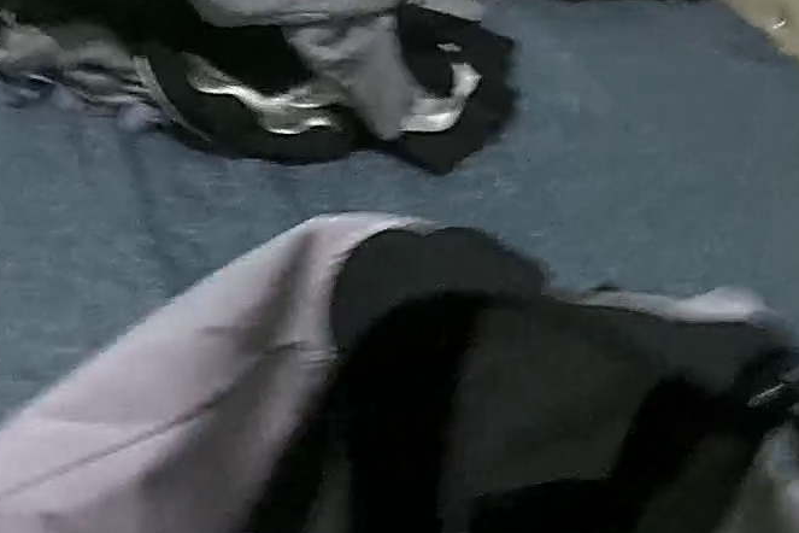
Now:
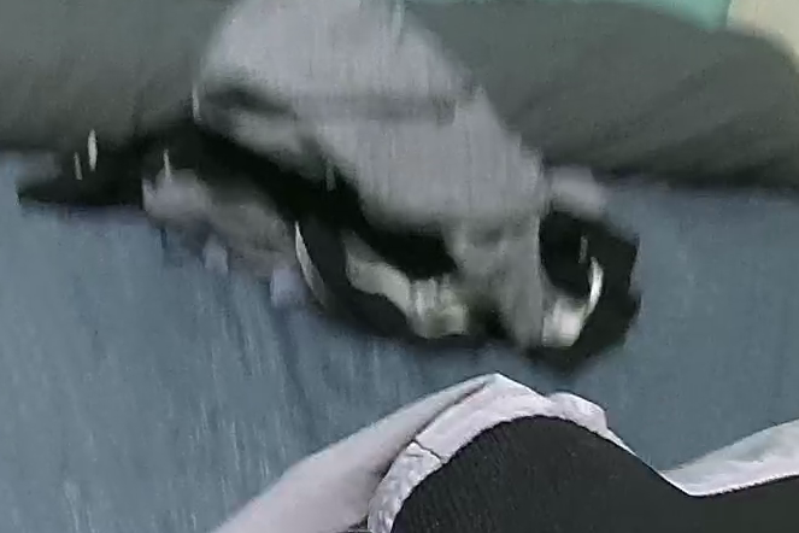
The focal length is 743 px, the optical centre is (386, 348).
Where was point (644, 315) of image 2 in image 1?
[521, 113]
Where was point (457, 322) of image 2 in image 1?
[314, 114]
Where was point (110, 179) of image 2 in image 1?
out of view
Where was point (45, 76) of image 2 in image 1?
out of view
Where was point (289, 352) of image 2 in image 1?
[140, 177]
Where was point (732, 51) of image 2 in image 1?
out of view
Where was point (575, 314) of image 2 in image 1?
[443, 110]
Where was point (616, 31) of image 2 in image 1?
out of view
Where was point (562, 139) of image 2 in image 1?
out of view
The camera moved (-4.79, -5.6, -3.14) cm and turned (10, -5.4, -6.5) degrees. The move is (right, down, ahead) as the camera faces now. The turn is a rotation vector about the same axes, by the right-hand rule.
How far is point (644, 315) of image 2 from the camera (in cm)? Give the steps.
Same point in image 1: (521, 113)
Lens distortion: too large to triangulate
Estimated depth ~ 77.3 cm
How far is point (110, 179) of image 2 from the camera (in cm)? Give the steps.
Same point in image 1: out of view, so can't triangulate
Estimated depth ~ 72.7 cm
